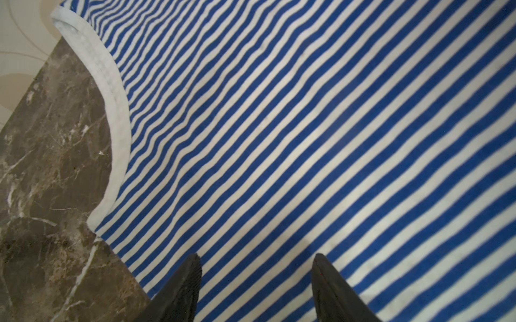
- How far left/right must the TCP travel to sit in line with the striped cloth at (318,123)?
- Compared with the fingertips, the striped cloth sits off to the side by 3.8 cm right.
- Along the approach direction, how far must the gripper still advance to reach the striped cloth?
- Only counting the approach direction, the striped cloth is forward of the fingertip plane by 4.6 cm.
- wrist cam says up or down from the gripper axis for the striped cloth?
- To aim directly at the striped cloth, the end effector must shift, in its own camera frame, up.
